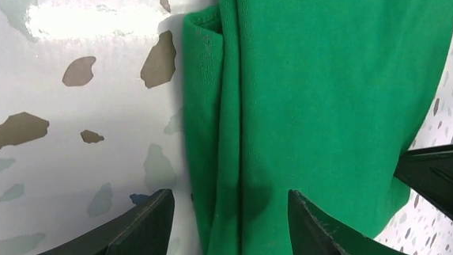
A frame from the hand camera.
### how much do we shift the wrist sideways to center the fingers on the green cloth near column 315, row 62
No need to be exact. Tell me briefly.
For the green cloth: 0.05 meters to the right.

### Question for the scene: gripper goes 0.1 meters ahead in its facing direction — is the green cloth still beyond it? (Y/N)
N.

